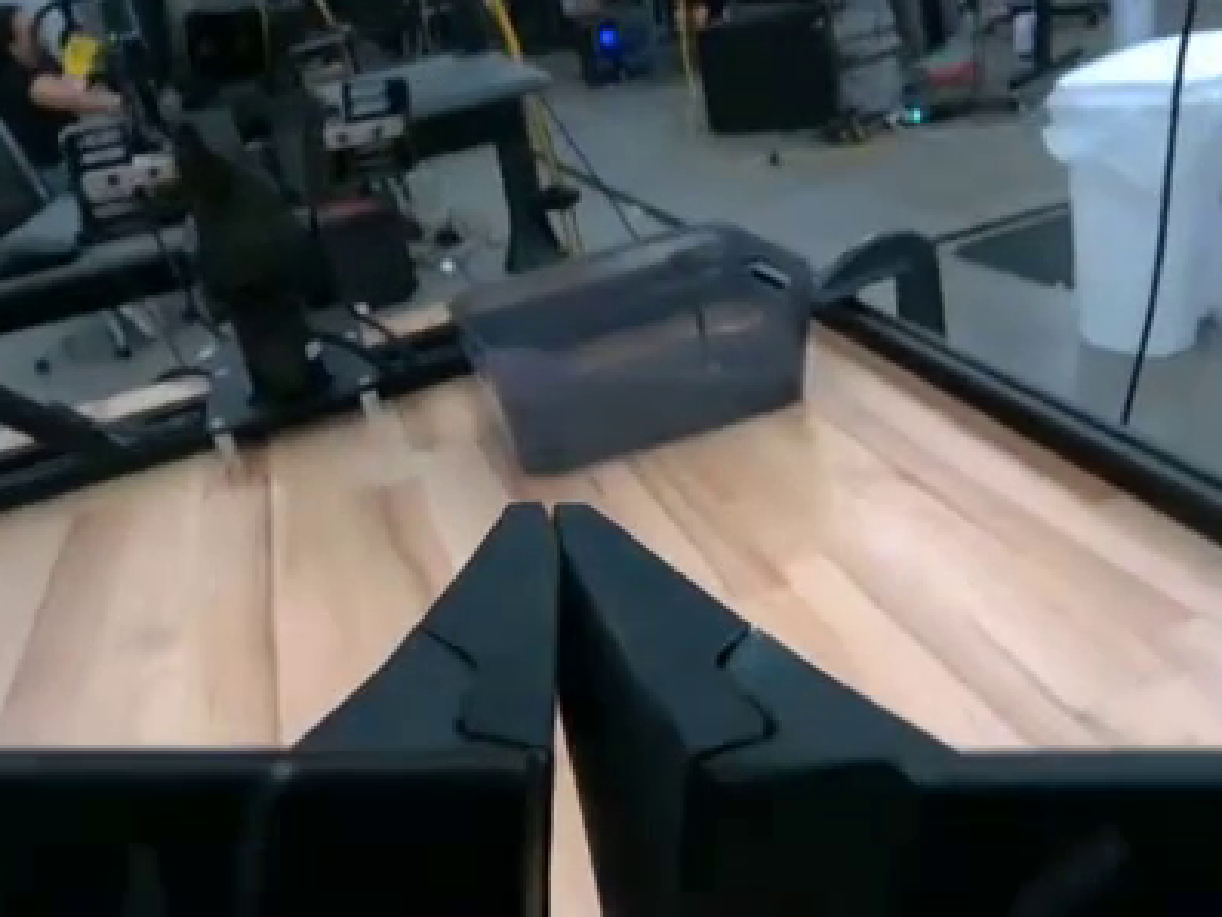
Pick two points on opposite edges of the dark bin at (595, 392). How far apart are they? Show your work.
True size ≈ 18.9 cm
Opposite edges: (492, 387), (812, 296)
Size in the image = √((812 − 492)² + (387 − 296)²) = 333 px
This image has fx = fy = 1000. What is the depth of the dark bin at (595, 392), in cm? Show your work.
Depth = focal length × true size ÷ size in the image = 1000 × 18.9 ÷ 333 = 56.8 cm
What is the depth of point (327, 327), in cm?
79.3
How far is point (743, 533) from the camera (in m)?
0.484
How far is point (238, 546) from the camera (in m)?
0.583
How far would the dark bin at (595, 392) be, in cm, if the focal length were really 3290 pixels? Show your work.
Depth = focal length × true size ÷ size in the image = 3290 × 18.9 ÷ 333 = 186.7 cm
